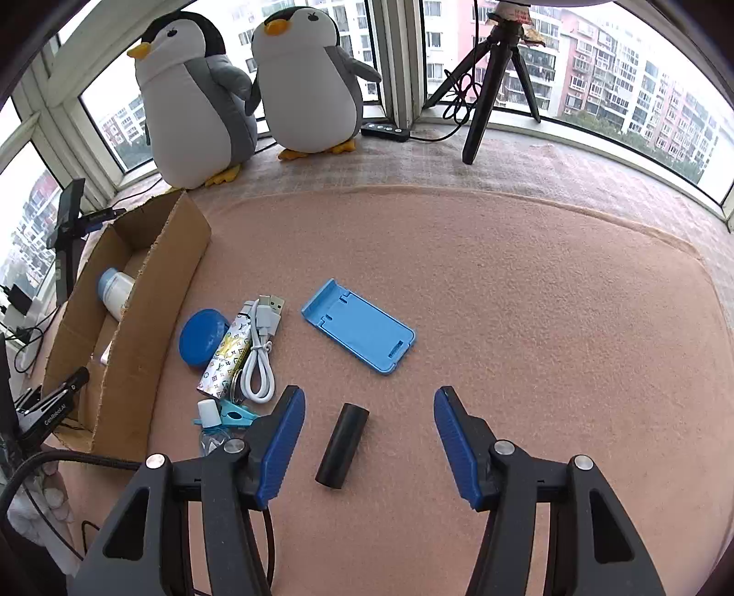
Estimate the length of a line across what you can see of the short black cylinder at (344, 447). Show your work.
Real size: about 1.6 cm
Edge pixels: (328, 441), (355, 451)
Size in the image = sqrt((355 - 328)^2 + (451 - 441)^2) = 29 px
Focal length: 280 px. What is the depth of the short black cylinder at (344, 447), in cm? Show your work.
Distance from the camera = focal length * real size / size in the image = 280 * 1.6 / 29 = 15.4 cm
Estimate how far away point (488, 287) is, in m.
0.201
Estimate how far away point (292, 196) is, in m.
0.281
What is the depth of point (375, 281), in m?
0.215
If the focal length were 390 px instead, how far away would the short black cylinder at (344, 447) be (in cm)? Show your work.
Distance from the camera = focal length * real size / size in the image = 390 * 1.6 / 29 = 21.5 cm
